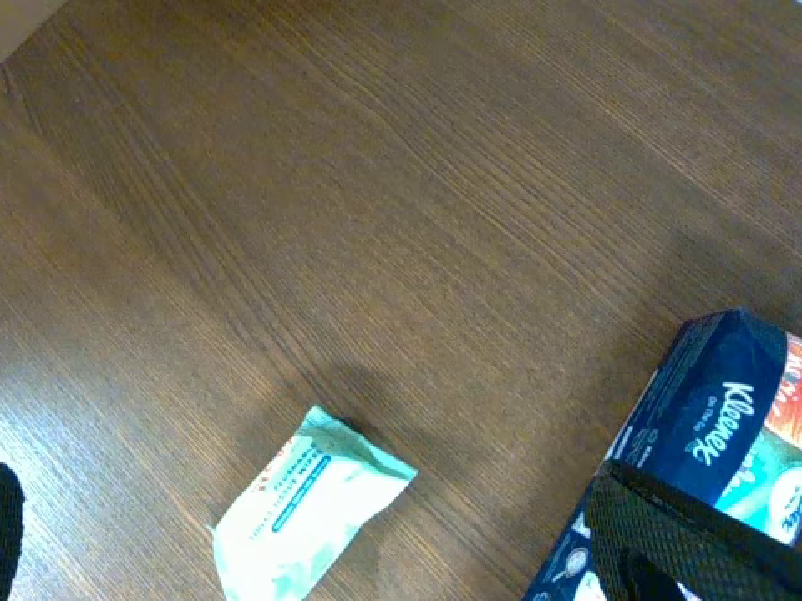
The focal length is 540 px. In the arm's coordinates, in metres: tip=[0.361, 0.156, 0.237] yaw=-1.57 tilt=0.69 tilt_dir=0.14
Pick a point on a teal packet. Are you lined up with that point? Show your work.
Teal packet: at (329, 481)
Going straight down, the gripper lands at: (364, 448)
Gap right in the image: about -0.018 m
Gap up in the image: about -0.017 m
Image right, in the arm's axes = (cos(yaw), sin(yaw)) = (cos(-1.57), sin(-1.57)) = (0.001, -1.000)
Image up, in the arm's axes = (-sin(yaw), cos(yaw)) = (1.000, 0.001)
Move = gap right * image right + gap up * image up = -0.018 * (0.001, -1.000) + (-0.017) * (1.000, 0.001) = (-0.017, 0.018) m
Goal = tip + move = (0.361, 0.156) + (-0.017, 0.018) = (0.344, 0.174) m
Distance to move = sqrt((-0.017)^2 + 0.018^2) = 0.025 m
Lined up (within 0.02 m)? 0.025 >= 0.02, so no
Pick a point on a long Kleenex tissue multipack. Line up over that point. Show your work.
Long Kleenex tissue multipack: at (737, 431)
Going straight down, the gripper lands at: (364, 448)
Gap right in the image: about 0.180 m
Gap up in the image: about 0.011 m
Image right, in the arm's axes = (cos(yaw), sin(yaw)) = (cos(-1.57), sin(-1.57)) = (0.001, -1.000)
Image up, in the arm's axes = (-sin(yaw), cos(yaw)) = (1.000, 0.001)
Move = gap right * image right + gap up * image up = 0.180 * (0.001, -1.000) + 0.011 * (1.000, 0.001) = (0.011, -0.180) m
Goal = tip + move = (0.361, 0.156) + (0.011, -0.180) = (0.372, -0.024) m
Distance to move = sqrt(0.011^2 + (-0.180)^2) = 0.180 m
Already lined up (within 0.02 m)? 0.180 >= 0.02, so no
